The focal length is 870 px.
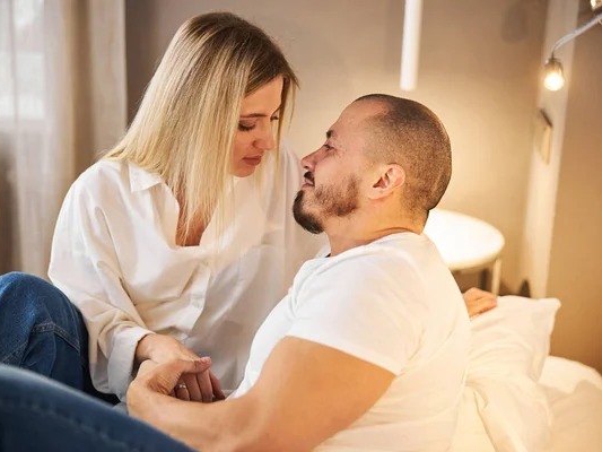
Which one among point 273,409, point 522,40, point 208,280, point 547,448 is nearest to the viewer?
point 273,409

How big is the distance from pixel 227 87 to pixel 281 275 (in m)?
0.47

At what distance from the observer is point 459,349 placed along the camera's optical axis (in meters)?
1.21

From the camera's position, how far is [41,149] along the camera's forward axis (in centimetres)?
238

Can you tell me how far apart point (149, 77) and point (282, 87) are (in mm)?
880

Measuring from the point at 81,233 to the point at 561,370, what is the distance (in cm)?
105

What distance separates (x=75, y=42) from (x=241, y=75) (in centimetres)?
88

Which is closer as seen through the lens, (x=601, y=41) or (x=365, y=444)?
(x=365, y=444)

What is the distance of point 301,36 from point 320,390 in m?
1.60

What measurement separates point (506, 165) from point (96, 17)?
1.22 m

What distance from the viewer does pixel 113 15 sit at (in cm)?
234

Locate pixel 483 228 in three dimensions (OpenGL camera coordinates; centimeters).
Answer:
(49, -1, -229)

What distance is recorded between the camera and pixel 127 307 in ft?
5.68

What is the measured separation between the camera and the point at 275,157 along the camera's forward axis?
1905 mm

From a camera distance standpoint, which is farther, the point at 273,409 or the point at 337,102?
the point at 337,102

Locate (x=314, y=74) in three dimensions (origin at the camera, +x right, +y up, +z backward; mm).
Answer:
(39, 437, -2492)

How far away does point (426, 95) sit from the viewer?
2.48 meters

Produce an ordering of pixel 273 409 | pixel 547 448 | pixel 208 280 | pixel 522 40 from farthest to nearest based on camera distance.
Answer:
pixel 522 40 > pixel 208 280 > pixel 547 448 > pixel 273 409

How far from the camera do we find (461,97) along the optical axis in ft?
8.11

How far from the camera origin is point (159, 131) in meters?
1.73

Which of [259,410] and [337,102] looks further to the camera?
[337,102]

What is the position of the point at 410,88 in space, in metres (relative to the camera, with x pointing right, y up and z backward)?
(0.28, 0.35, -2.19)

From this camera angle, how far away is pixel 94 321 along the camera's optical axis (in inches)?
65.7
